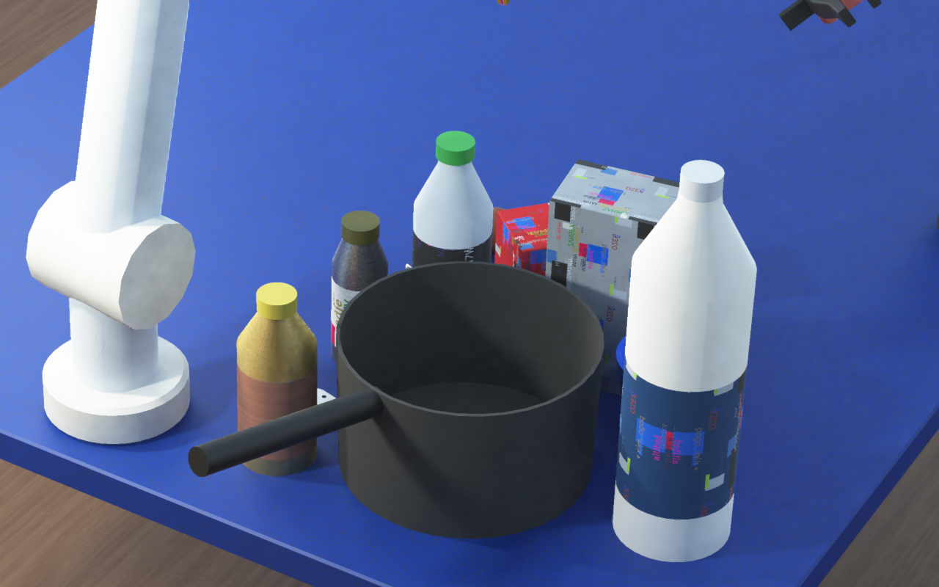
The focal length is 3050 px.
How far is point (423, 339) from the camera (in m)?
2.382
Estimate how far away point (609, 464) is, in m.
2.337
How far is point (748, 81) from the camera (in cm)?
282.1
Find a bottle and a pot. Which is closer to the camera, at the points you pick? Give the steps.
Bottle: pixel (684, 376), depth ≈ 214.8 cm
Pot: pixel (453, 366), depth ≈ 240.3 cm
Compare the depths: 214.8 < 240.3
Closer to the camera: bottle
